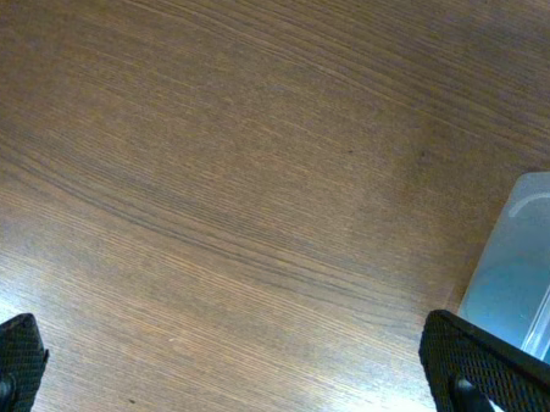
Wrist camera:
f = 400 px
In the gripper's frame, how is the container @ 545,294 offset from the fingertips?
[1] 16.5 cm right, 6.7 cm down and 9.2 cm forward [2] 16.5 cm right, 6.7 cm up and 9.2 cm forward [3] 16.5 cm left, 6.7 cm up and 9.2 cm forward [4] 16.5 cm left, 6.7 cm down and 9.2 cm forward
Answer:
[1]
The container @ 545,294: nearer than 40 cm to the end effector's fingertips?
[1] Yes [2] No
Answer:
[1]
